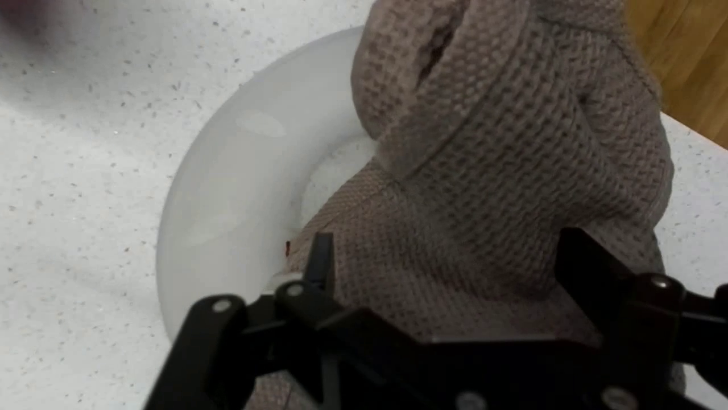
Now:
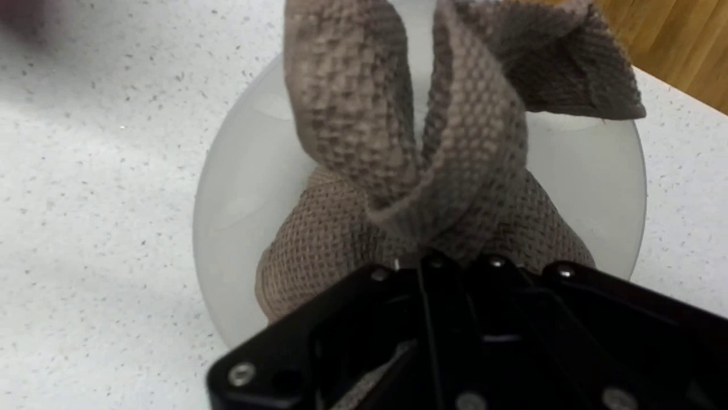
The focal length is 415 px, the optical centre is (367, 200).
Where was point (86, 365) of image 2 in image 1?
[60, 369]
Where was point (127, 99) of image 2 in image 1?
[122, 104]
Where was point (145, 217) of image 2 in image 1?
[131, 224]
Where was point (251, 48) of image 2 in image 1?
[250, 62]
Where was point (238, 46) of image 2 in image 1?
[236, 59]
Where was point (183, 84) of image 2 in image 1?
[179, 93]
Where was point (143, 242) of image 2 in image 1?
[127, 249]
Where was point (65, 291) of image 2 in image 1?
[45, 292]
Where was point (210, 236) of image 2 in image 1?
[177, 253]
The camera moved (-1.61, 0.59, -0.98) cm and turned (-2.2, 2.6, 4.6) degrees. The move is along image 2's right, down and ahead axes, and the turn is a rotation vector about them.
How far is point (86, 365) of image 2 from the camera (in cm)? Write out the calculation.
Same point in image 1: (60, 369)
Lens distortion: small
With the camera's turn undone = (60, 369) rotated by (2.2, -2.6, -4.6) degrees = (50, 381)
Disparity in x = 50 − 86 = -36 px
Pixels from centre = 50 − 367 = -317 px
Depth = (focal length × move right − pixels from centre × move ahead) / disparity = (415 × (-1.61) − (-317) × (-0.98)) / (-36) = (-668.15 − 310.66) / (-36) = -978.81 / (-36) = 27.2 cm
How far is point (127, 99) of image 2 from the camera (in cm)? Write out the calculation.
Same point in image 1: (122, 104)
Lens distortion: small
With the camera's turn undone = (122, 104) rotated by (2.2, -2.6, -4.6) degrees = (86, 106)
Disparity in x = 86 − 127 = -41 px
Pixels from centre = 86 − 367 = -281 px
Depth = (focal length × move right − pixels from centre × move ahead) / disparity = (415 × (-1.61) − (-281) × (-0.98)) / (-41) = (-668.15 − 275.38) / (-41) = -943.53 / (-41) = 23.0 cm
